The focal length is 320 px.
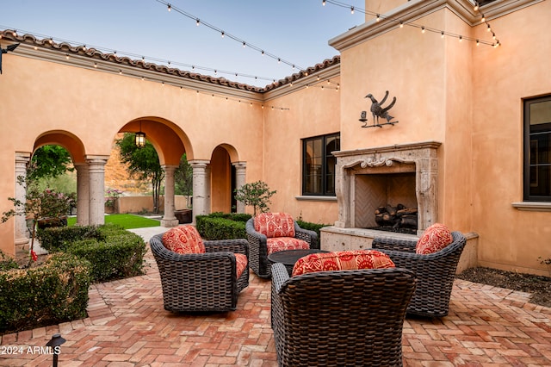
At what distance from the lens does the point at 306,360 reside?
213 cm

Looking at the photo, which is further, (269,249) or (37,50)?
(37,50)

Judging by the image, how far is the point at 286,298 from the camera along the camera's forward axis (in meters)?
2.03

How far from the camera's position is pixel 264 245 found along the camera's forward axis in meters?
4.90

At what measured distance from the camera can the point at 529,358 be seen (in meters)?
2.70

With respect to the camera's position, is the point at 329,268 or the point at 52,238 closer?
the point at 329,268

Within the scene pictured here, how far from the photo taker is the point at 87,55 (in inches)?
282

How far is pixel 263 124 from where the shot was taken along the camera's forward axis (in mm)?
10320

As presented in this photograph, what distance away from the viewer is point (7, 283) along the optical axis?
3016 millimetres

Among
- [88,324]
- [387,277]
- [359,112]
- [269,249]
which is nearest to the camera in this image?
[387,277]

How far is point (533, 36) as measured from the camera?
16.4ft

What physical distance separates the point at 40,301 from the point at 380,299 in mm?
3286

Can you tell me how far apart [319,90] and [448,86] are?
3.74 m

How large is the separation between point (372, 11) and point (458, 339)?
613 cm

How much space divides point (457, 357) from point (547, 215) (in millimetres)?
3545

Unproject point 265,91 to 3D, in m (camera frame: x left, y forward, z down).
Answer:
(0.31, 10.01, -2.91)

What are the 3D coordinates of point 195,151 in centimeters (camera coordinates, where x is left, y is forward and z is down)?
(229, 899, -92)

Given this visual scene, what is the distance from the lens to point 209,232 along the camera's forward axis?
8219 mm

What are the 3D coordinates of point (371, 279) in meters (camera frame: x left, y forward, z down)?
(-0.61, 2.00, 0.61)

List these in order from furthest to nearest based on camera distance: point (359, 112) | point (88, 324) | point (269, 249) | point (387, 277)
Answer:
1. point (359, 112)
2. point (269, 249)
3. point (88, 324)
4. point (387, 277)

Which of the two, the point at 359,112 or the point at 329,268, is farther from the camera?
the point at 359,112

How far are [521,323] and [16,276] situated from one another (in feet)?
17.1

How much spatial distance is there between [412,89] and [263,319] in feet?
14.9
